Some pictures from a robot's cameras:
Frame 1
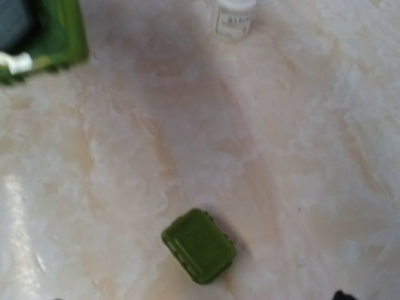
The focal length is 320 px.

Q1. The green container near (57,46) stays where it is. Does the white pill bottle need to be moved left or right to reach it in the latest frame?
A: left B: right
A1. A

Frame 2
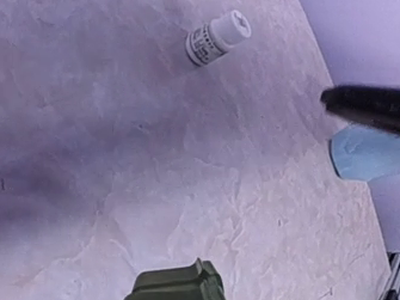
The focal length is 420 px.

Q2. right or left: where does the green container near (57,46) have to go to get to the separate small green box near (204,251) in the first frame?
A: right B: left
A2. A

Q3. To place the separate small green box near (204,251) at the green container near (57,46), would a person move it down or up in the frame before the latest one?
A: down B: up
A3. B

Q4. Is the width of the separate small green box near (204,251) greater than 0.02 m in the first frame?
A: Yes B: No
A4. A

